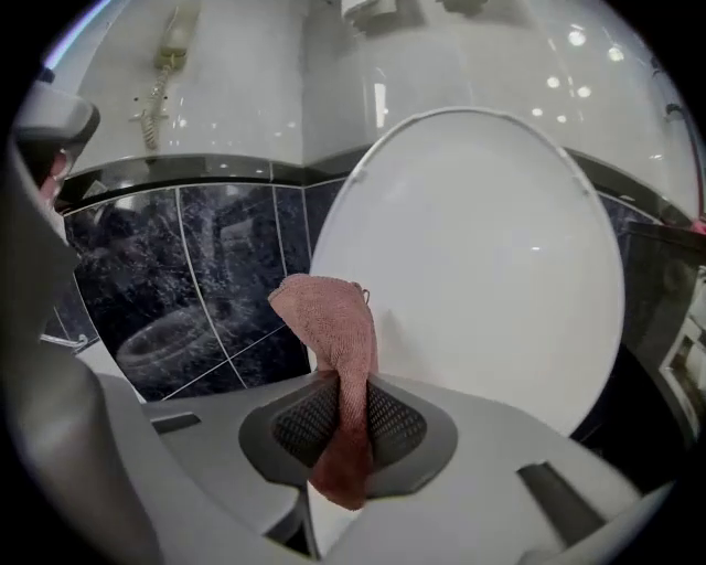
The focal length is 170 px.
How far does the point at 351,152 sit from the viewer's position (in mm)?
336

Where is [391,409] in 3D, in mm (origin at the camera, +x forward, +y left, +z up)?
(73, -19, -63)

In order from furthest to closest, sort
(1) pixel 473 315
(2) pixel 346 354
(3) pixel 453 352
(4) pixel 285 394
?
1. (3) pixel 453 352
2. (1) pixel 473 315
3. (2) pixel 346 354
4. (4) pixel 285 394

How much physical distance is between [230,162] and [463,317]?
49.4cm

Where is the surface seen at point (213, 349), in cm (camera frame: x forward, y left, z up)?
(30.2, 32.5, -14.4)

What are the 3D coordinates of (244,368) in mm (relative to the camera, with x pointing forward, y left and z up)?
(374, 296, -218)

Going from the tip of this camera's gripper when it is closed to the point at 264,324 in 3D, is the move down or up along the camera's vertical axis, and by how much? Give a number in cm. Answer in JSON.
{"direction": "down", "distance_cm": 5.2}

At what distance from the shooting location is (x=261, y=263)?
38.8cm

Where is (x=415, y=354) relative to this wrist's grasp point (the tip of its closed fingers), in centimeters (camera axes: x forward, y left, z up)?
(8.4, -8.2, -3.1)

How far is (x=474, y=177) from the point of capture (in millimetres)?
114

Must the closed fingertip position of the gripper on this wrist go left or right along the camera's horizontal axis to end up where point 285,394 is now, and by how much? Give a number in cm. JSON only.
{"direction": "left", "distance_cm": 2.6}

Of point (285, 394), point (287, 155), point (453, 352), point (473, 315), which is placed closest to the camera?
point (285, 394)

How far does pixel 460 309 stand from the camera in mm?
150

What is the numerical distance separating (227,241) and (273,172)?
20.6cm

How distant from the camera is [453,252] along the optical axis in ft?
0.472

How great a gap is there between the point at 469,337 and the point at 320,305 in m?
0.157

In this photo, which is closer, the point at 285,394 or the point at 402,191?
the point at 285,394

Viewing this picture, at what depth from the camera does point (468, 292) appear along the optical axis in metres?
0.143

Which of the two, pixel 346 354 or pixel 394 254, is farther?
pixel 394 254

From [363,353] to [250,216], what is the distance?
40.4 cm

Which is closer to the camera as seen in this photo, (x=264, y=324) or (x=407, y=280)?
(x=407, y=280)

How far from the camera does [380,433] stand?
0.261ft

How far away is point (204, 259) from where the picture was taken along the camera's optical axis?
269mm

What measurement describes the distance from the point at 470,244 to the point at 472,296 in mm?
49

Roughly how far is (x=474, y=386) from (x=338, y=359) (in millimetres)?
187

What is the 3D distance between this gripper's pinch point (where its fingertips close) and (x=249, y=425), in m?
0.071

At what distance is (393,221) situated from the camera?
0.160 m
